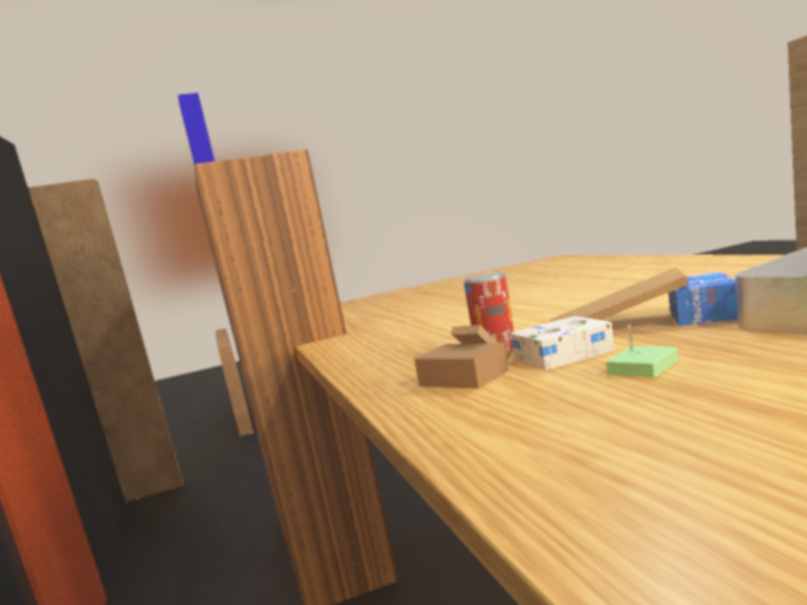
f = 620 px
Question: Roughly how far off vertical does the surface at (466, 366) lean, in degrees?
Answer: 1°.

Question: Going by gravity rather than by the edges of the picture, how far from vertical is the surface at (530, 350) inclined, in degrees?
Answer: 0°.

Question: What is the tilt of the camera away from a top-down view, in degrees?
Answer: 83°.

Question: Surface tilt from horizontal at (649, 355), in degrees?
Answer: 1°.

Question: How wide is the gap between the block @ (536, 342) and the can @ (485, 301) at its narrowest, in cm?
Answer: 3.2 centimetres.

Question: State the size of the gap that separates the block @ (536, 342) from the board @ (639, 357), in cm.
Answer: 5.7 centimetres.

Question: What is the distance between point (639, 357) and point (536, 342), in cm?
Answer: 14.2 centimetres.

